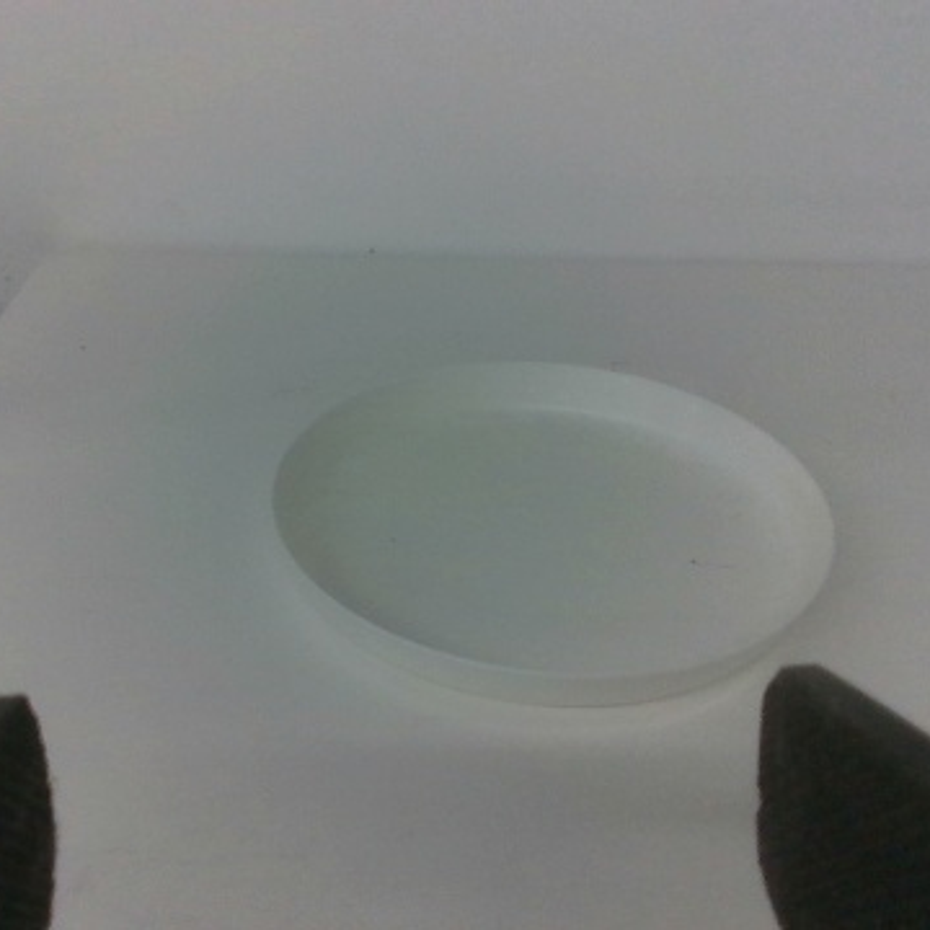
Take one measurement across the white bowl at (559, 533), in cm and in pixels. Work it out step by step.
Physical size ≈ 18.0 cm
Opposite edges: (280, 534), (833, 534)
Size in the image = 833 − 280 = 553 px
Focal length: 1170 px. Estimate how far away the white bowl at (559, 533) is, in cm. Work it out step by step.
Depth = focal length × physical size / size in the image = 1170 × 18.0 / 553 = 38.1 cm
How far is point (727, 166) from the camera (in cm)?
58.9
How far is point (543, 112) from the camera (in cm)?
57.9
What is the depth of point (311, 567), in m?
0.381
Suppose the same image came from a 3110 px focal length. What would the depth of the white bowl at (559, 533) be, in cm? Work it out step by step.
Depth = focal length × physical size / size in the image = 3110 × 18.0 / 553 = 101.2 cm
